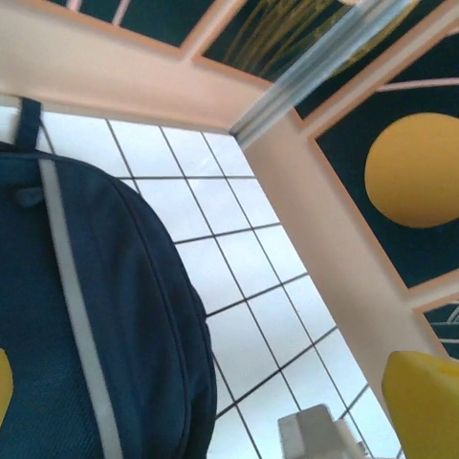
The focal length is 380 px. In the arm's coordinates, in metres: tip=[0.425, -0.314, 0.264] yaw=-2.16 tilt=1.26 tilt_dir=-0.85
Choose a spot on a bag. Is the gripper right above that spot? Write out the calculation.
Bag: pixel (24, 252)
Where the gripper would land: left of the picture
Gap right in the picture ≈ -0.020 m (measured parallel to the ground, though from here the point appears right of the landing spot)
Gap up in the picture ≈ 0.129 m
Picture right, in the arm's axes = (cos(yaw), sin(yaw)) = (cos(-2.16), sin(-2.16)) = (-0.556, -0.831)
Picture up, in the arm's axes = (-sin(yaw), cos(yaw)) = (0.831, -0.556)
Move = gap right * picture right + gap up * picture up = -0.020 * (-0.556, -0.831) + 0.129 * (0.831, -0.556) = (0.118, -0.055) m
Target = tip + move = (0.425, -0.314) + (0.118, -0.055) = (0.543, -0.369) m
Distance to move = sqrt(0.118^2 + (-0.055)^2) = 0.130 m
Lined up (within 0.02 m)? 0.130 >= 0.02, so no
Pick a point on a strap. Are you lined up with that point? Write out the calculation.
Strap: pixel (26, 139)
Where the gripper would land: left of the picture
Gap right in the picture ≈ -0.049 m (measured parallel to the ground, though from here the point appears right of the landing spot)
Gap up in the picture ≈ 0.310 m
Picture right, in the arm's axes = (cos(yaw), sin(yaw)) = (cos(-2.16), sin(-2.16)) = (-0.556, -0.831)
Picture up, in the arm's axes = (-sin(yaw), cos(yaw)) = (0.831, -0.556)
Move = gap right * picture right + gap up * picture up = -0.049 * (-0.556, -0.831) + 0.310 * (0.831, -0.556) = (0.285, -0.132) m
Target = tip + move = (0.425, -0.314) + (0.285, -0.132) = (0.710, -0.446) m
Distance to move = sqrt(0.285^2 + (-0.132)^2) = 0.314 m
Lined up (within 0.02 m)? 0.314 >= 0.02, so no
